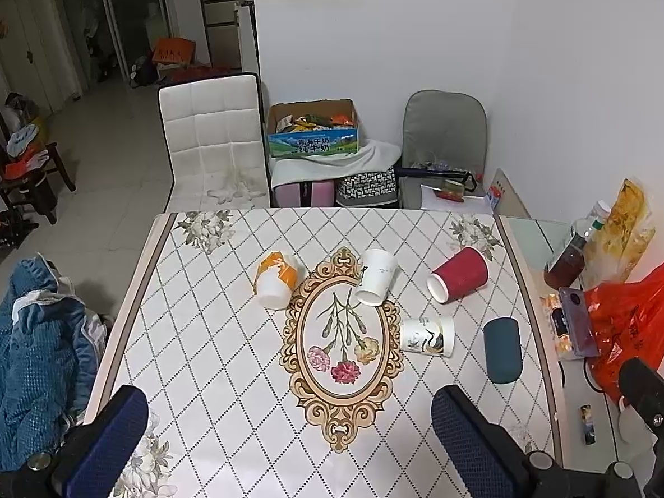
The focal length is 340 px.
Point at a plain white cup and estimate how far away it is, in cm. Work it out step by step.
Location: (377, 277)
Endpoints: (371, 305), (383, 249)
Size in pixels = sqrt((383 - 371)^2 + (305 - 249)^2) = 57 px
Physical size ≈ 10.0 cm
Distance from the camera = focal length * physical size / size in pixels = 340 * 10.0 / 57 = 59.6 cm
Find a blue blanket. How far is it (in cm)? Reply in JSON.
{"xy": [18, 354], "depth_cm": 74.7}
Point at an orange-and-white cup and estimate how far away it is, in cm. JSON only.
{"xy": [276, 272], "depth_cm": 56.1}
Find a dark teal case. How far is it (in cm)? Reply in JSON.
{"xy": [501, 349], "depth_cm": 46.8}
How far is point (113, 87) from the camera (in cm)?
330.7
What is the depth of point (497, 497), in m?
0.066
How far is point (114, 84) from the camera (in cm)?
337.8
